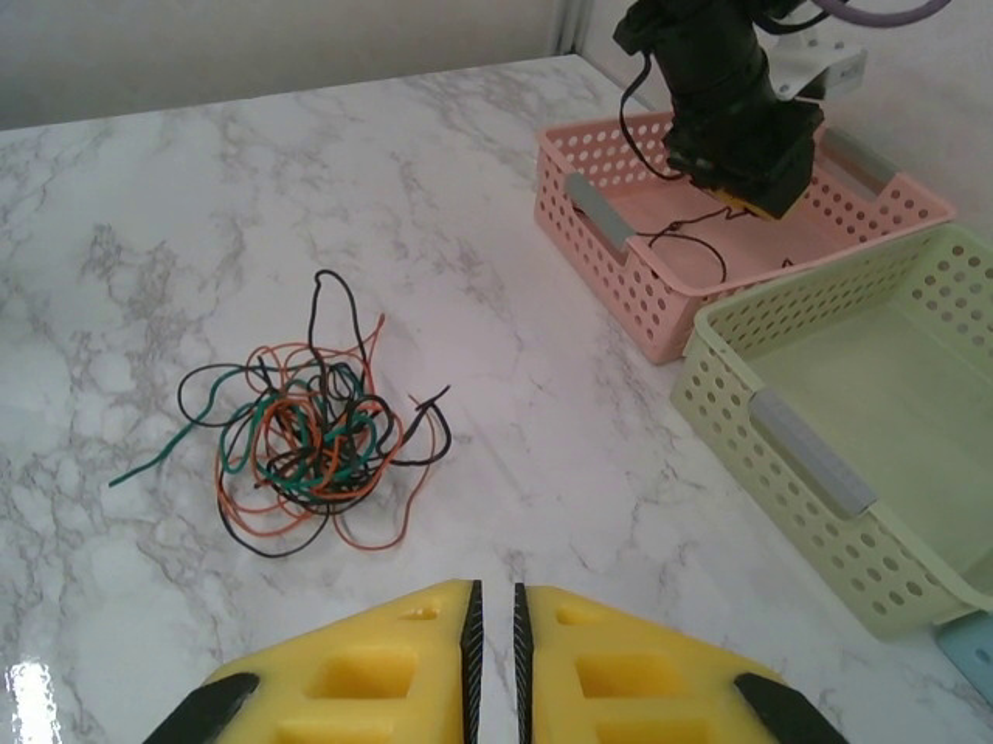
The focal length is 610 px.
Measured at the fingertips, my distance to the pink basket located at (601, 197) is 390 mm.
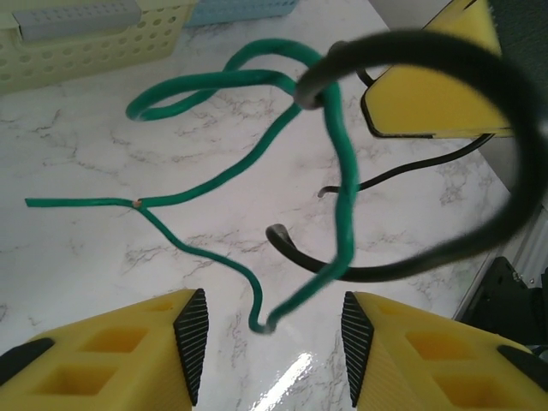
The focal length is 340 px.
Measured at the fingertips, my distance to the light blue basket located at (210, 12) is 358 mm.
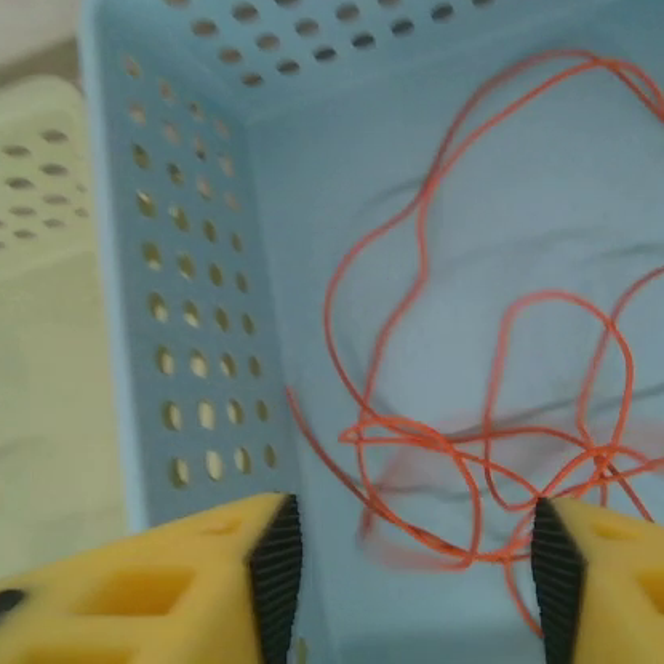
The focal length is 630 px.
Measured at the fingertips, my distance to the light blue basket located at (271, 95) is 184 mm.
